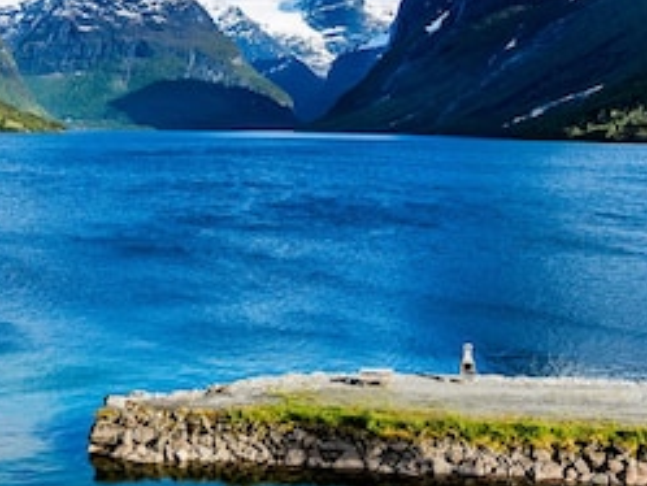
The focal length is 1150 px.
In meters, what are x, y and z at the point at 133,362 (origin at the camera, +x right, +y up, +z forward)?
(-12.65, -7.94, 76.45)

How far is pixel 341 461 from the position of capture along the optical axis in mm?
53318

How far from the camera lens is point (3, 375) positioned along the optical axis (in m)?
72.3

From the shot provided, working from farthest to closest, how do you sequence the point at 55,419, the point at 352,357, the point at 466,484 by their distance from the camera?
the point at 352,357 > the point at 55,419 > the point at 466,484

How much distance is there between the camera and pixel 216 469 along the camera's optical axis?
53.9 metres

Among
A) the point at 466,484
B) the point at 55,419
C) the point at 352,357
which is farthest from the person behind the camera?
the point at 352,357

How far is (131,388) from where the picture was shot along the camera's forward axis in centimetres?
7027

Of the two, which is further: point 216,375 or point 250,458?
point 216,375

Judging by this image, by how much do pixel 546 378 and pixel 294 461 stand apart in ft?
67.7

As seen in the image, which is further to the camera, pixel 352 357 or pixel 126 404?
pixel 352 357

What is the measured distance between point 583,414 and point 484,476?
699cm

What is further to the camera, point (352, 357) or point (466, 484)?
point (352, 357)

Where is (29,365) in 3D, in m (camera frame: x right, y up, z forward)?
(-19.33, -8.03, 75.29)

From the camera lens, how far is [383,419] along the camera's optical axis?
177 feet

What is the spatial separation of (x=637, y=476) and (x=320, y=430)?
14216 mm

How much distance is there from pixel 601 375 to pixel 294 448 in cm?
2737

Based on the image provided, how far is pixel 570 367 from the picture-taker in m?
76.1

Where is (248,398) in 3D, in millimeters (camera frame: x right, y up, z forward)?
(-3877, -7943, 59002)

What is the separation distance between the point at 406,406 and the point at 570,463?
339 inches

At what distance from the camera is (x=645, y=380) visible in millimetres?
70934

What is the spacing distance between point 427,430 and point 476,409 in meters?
4.48

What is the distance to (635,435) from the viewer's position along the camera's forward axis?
52.6 m

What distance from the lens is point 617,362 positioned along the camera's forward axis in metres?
77.3
